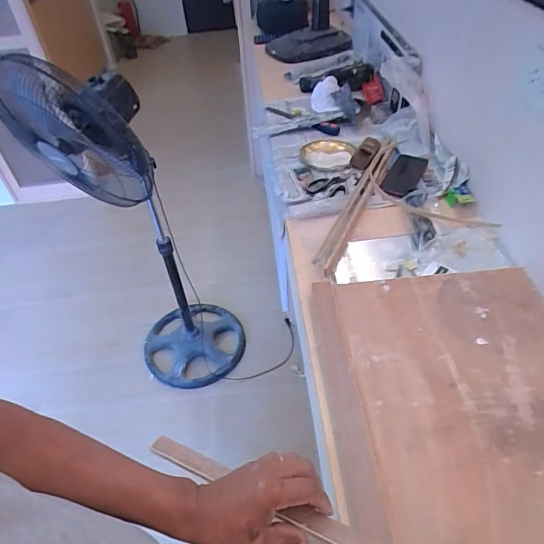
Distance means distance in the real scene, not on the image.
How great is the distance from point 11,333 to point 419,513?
190.6cm

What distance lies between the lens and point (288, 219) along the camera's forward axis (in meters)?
1.00

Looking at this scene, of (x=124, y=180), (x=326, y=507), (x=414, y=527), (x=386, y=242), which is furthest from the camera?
(x=124, y=180)

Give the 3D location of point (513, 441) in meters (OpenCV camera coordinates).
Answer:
(0.331, 0.234, 0.589)

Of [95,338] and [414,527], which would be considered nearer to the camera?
[414,527]

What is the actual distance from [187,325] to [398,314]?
1.13 meters

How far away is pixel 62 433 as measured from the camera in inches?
16.22

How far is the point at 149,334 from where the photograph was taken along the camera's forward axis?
1769 mm

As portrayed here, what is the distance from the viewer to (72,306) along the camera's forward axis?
2.04m

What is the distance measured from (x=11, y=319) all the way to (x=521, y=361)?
2030 millimetres

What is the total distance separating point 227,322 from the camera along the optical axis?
1800 millimetres

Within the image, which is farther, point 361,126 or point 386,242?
point 361,126

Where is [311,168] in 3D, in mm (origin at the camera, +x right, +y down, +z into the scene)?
(101, -263, 1125)

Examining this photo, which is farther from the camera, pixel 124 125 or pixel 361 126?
pixel 361 126

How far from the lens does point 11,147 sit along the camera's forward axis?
2321 millimetres

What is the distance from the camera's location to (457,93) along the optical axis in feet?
3.41

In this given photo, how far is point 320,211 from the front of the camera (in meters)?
0.99

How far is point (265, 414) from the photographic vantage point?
5.057 ft

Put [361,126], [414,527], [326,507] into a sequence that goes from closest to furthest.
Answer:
1. [326,507]
2. [414,527]
3. [361,126]

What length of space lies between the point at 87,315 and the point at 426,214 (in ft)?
5.37

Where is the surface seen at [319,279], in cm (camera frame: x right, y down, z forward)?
(9.1, 1.7, 83.6)

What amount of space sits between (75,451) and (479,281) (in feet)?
2.32

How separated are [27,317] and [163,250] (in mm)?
998
